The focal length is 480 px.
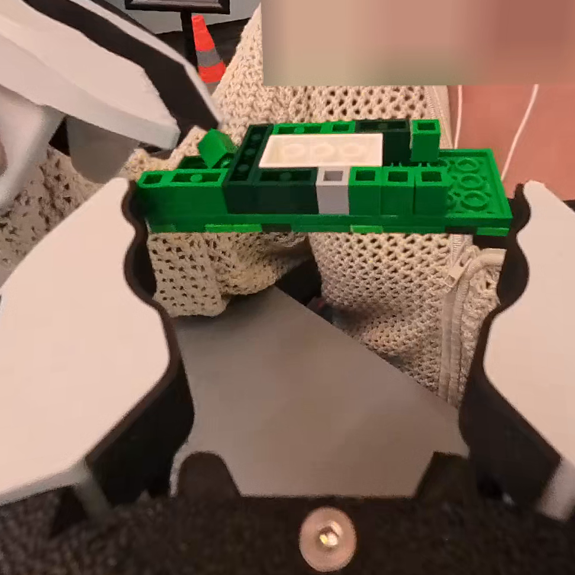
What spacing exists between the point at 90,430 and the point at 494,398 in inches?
2.20

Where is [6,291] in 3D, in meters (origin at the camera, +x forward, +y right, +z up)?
(0.090, -0.050, 0.000)

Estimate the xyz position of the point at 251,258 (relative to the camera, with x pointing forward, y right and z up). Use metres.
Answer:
(0.412, -0.030, 0.027)

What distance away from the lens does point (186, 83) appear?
0.145 metres

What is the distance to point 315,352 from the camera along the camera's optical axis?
386 millimetres

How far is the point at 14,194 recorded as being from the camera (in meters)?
0.146

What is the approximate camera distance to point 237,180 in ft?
0.408

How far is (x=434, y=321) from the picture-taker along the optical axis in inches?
14.47

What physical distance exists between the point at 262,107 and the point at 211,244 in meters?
0.114

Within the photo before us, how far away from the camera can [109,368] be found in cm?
7.7

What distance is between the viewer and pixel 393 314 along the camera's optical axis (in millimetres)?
392

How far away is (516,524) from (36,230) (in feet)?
0.929

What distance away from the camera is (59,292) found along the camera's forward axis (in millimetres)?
90

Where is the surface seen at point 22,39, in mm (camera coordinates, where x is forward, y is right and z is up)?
(115, -66, 62)

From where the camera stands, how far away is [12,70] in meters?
0.118
